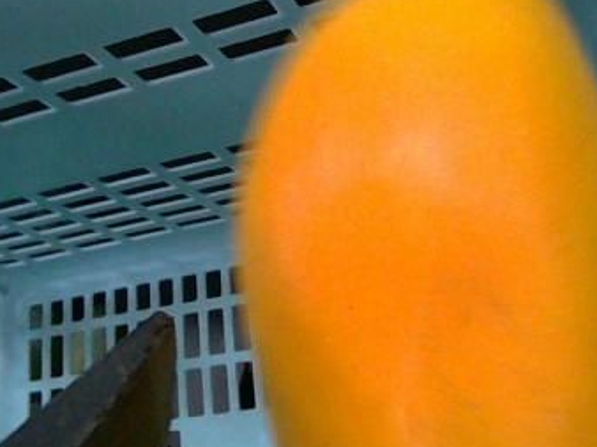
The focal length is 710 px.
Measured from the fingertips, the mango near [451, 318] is 0.013 m away.
